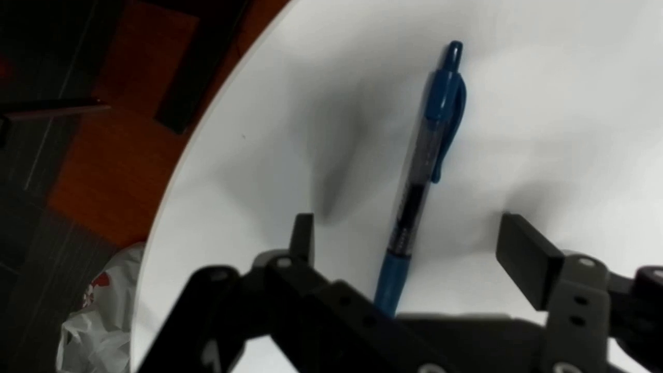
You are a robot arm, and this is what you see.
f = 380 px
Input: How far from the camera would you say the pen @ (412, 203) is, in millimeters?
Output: 160
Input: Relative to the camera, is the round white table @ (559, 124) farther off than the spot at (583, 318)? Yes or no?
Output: yes
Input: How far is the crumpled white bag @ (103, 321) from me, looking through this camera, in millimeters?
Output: 793
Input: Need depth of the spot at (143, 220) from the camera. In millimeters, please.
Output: 1020
